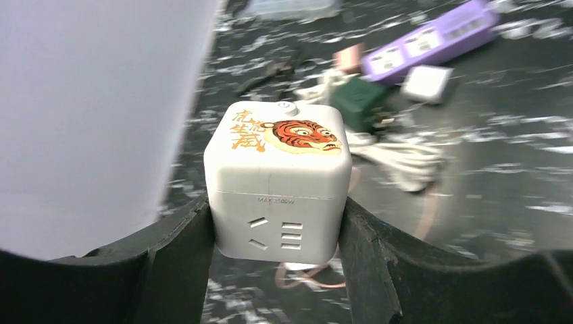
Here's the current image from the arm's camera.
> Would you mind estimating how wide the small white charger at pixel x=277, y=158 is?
54mm
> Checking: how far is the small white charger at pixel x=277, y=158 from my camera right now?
105mm
